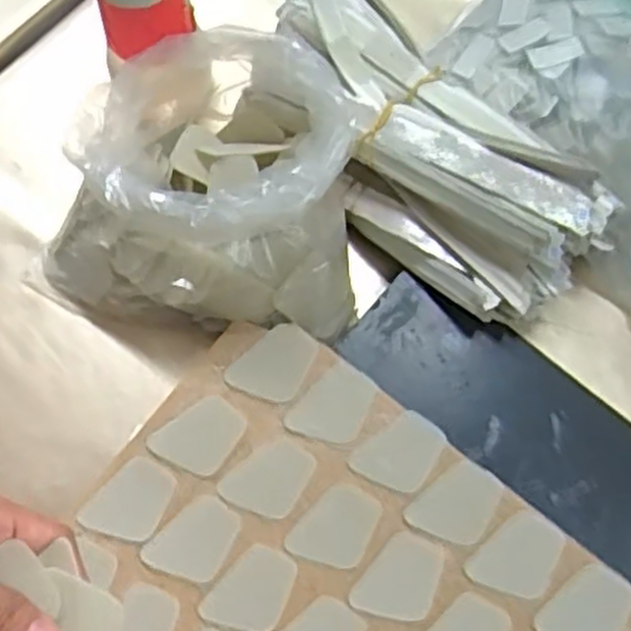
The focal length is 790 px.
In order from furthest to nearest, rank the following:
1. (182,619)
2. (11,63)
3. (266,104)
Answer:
(11,63)
(266,104)
(182,619)

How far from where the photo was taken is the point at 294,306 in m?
0.444

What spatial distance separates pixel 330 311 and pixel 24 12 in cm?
30.8

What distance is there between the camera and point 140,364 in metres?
0.464

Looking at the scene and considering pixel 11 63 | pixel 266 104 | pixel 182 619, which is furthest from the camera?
pixel 11 63

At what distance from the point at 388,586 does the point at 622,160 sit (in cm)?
27.1

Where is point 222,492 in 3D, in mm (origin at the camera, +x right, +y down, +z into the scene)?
(-51, 95, 427)

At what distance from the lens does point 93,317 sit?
1.557 ft

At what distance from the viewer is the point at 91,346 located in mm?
468

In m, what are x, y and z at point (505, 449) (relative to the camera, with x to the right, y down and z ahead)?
(0.104, 0.073, 0.441)

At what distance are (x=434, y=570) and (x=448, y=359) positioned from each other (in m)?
0.115

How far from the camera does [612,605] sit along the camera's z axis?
0.417 meters

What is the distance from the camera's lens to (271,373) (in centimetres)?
44.3

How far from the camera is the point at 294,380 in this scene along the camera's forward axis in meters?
0.442

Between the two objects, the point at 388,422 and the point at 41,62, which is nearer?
the point at 388,422

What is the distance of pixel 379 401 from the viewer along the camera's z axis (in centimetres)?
44.0

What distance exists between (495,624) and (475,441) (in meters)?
0.093

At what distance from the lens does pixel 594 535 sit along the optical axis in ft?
1.407

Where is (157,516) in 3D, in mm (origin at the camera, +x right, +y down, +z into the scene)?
(-85, 108, 423)

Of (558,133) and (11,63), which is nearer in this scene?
(558,133)

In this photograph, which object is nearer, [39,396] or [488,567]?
[488,567]

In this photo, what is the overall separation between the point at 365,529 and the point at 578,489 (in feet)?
0.385

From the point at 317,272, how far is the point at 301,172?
0.071 metres
